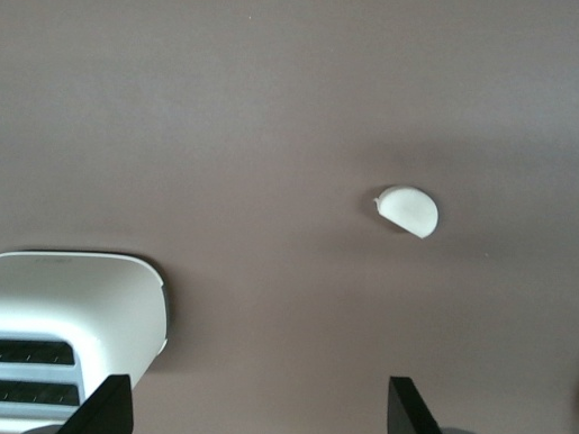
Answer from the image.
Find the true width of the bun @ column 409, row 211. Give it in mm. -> 44
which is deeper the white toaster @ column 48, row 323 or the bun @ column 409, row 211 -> bun
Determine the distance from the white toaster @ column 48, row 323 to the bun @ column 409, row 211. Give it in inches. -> 13.9
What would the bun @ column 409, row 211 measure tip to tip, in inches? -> 2.7
